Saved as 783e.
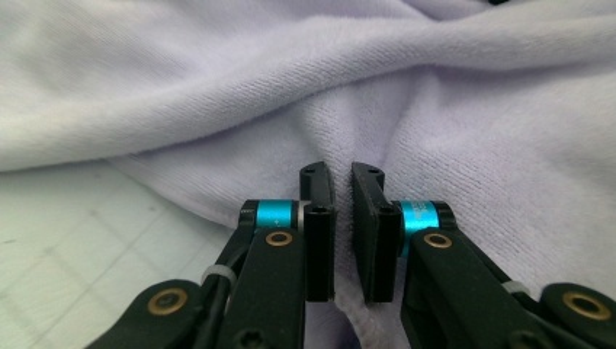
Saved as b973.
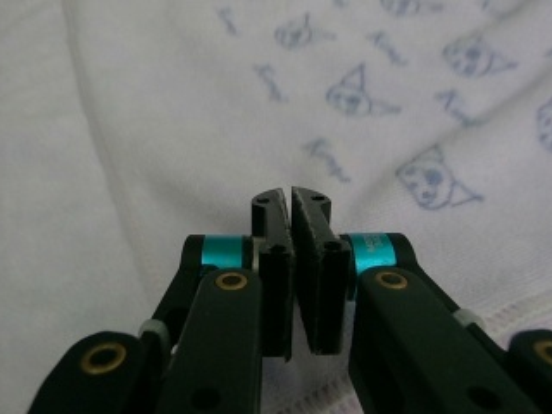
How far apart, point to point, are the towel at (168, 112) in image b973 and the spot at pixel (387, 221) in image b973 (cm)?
10.7 cm
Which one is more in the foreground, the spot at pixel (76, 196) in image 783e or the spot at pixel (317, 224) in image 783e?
the spot at pixel (317, 224) in image 783e
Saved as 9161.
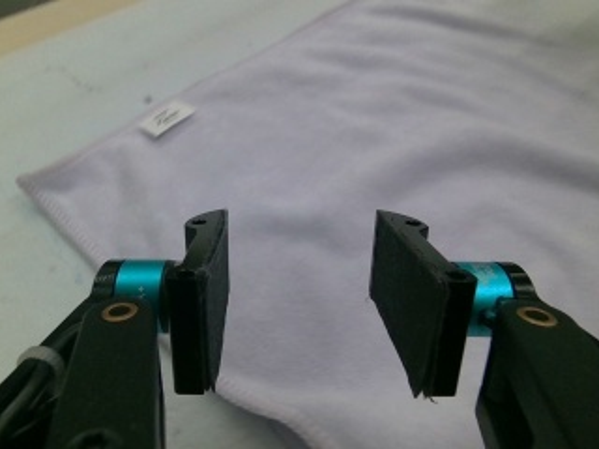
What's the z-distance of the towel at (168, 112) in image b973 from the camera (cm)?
16.9 cm
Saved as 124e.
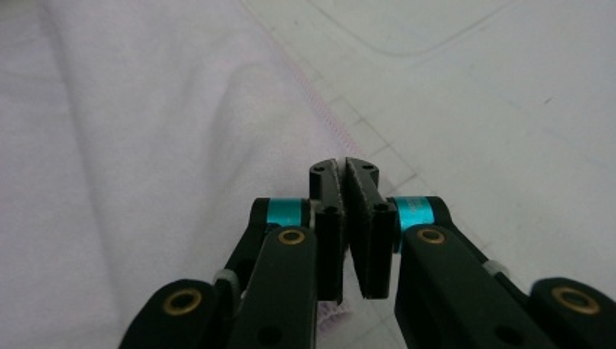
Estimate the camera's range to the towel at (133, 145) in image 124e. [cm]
17.4 cm
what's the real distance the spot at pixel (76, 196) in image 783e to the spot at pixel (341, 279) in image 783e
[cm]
11.6 cm
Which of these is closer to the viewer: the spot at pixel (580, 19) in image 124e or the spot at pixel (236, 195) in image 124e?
the spot at pixel (236, 195) in image 124e
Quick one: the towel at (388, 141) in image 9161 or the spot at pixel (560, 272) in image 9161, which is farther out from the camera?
the towel at (388, 141) in image 9161
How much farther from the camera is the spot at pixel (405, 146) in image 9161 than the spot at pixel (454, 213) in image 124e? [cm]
10.7 cm
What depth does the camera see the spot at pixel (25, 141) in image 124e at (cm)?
19.3 cm
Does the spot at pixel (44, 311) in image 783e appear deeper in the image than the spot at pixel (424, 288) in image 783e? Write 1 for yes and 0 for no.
1
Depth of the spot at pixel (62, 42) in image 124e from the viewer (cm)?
24.2 cm
